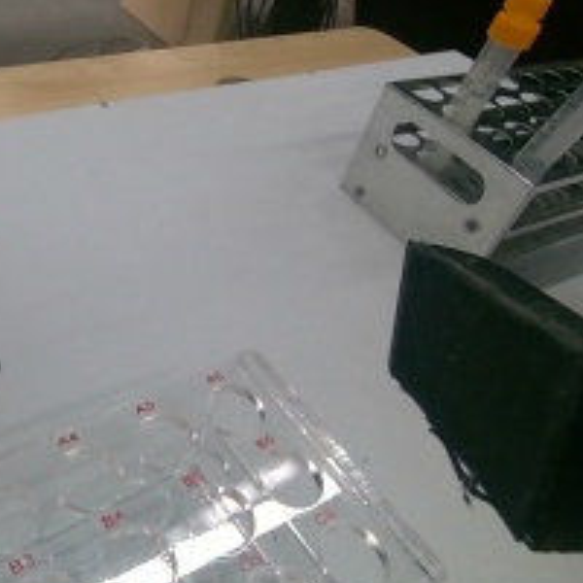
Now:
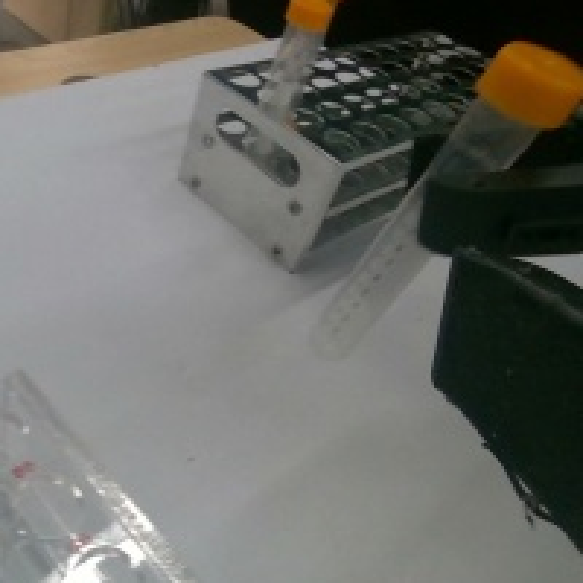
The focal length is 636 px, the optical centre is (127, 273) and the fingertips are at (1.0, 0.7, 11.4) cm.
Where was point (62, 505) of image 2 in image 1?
[304, 479]
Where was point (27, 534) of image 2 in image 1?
[275, 502]
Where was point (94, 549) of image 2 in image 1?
[338, 525]
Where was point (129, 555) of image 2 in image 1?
[372, 535]
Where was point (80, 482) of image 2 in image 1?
[317, 459]
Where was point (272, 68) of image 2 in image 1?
[461, 83]
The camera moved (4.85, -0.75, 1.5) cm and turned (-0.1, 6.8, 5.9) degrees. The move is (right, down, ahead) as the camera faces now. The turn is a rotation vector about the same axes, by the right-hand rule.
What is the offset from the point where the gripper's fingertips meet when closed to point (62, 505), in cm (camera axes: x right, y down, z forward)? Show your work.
Same point in image 1: (304, 479)
Lens distortion: small
Corrected for the turn = (304, 479) rotated by (0.1, -6.8, -5.9) degrees = (244, 457)
Shift in x = 244 - 62 = 182 px
Pixels from centre = 244 - 127 = 117 px
Depth = (focal length * move right - pixels from centre * move ahead) / shift = (636 * 4.85 - 117 * 1.5) / 182 = (3084.6 - 175.5) / 182 = 2909.1 / 182 = 16.0 cm
Right of the camera = (x - centre x) * depth / focal length = (62 - 127) * 16.0 / 636 = -1.6 cm
Down from the camera = (y - centre y) * depth / focal length = (505 - 273) * 16.0 / 636 = 5.8 cm
From the fingertips = (right, down, depth) - fingertips = (-1.6, 5.8, 16.0) - (1.0, 0.7, 11.4) = (-2.6, 5.1, 4.6) cm
Would the fingertips close on that exact spot? no
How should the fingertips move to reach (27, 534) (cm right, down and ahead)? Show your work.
Same point in image 1: (275, 502)
Lens distortion: small
Corrected for the turn = (275, 502) rotated by (0.1, -6.8, -5.9) degrees = (219, 483)
Shift in x = 219 - 27 = 192 px
Pixels from centre = 219 - 127 = 92 px
Depth = (focal length * move right - pixels from centre * move ahead) / shift = (636 * 4.85 - 92 * 1.5) / 192 = (3084.6 - 138) / 192 = 2946.6 / 192 = 15.3 cm
Right of the camera = (x - centre x) * depth / focal length = (27 - 127) * 15.3 / 636 = -2.4 cm
Down from the camera = (y - centre y) * depth / focal length = (534 - 273) * 15.3 / 636 = 6.3 cm
From the fingertips = (right, down, depth) - fingertips = (-2.4, 6.3, 15.3) - (1.0, 0.7, 11.4) = (-3.4, 5.6, 3.9) cm
Would the fingertips close on that exact spot? no
